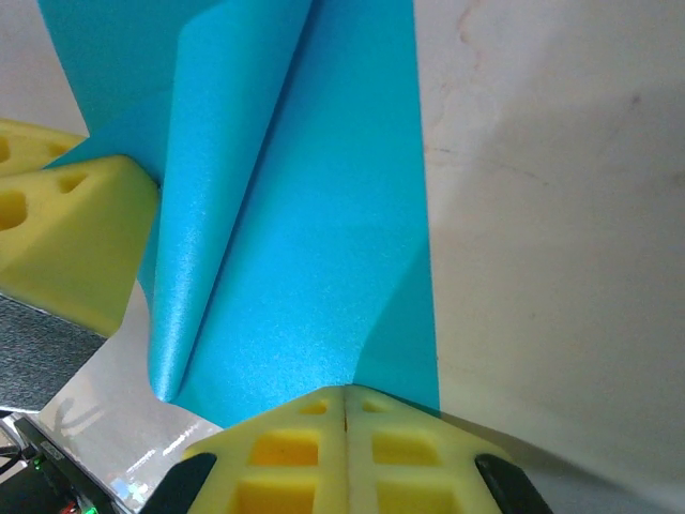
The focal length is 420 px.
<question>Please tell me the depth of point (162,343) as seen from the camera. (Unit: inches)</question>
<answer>Maybe 4.6 in.</answer>
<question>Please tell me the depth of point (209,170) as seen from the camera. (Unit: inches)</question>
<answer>Maybe 3.1 in.</answer>
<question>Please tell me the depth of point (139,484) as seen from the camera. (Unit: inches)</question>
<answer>Maybe 10.0 in.</answer>
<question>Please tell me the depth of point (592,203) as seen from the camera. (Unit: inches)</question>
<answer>Maybe 2.0 in.</answer>
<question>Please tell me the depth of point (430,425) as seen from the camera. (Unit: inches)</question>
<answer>Maybe 2.8 in.</answer>
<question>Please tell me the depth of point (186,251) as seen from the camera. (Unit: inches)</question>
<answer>Maybe 3.6 in.</answer>
